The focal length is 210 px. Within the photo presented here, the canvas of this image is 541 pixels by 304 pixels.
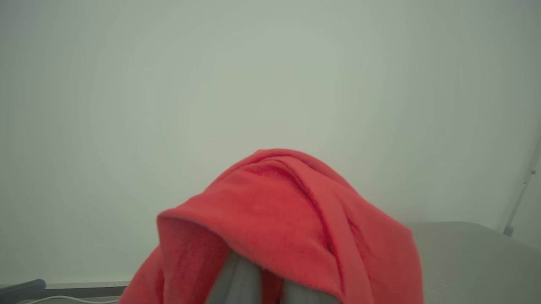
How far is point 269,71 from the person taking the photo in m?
0.620

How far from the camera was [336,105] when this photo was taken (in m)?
0.684

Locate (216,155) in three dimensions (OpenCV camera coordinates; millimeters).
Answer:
(-167, -39, 666)

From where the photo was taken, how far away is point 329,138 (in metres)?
0.711

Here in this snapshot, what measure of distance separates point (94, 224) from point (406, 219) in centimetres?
115.1

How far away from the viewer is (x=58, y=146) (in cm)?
56.0

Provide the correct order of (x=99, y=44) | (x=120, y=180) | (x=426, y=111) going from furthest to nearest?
(x=426, y=111)
(x=120, y=180)
(x=99, y=44)

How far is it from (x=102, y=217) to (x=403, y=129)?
105.7cm

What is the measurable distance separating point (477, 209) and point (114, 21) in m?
1.459

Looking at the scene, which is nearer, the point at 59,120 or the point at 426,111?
the point at 59,120

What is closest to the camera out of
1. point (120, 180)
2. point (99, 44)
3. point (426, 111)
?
point (99, 44)

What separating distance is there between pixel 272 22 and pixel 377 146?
53.0cm

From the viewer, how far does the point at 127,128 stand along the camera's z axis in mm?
588

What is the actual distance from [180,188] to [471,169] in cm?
119.1

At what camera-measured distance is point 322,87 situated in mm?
661

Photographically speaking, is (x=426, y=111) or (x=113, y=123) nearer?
(x=113, y=123)

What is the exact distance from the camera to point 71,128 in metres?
0.556

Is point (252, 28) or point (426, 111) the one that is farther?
point (426, 111)

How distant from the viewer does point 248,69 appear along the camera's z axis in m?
0.608

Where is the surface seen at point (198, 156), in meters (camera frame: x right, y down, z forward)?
(-0.219, -0.035, 0.655)

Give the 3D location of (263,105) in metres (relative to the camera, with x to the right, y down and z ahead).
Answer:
(-0.014, -0.191, 0.646)

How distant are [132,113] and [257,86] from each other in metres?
0.360

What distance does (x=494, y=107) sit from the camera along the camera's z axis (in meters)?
0.803
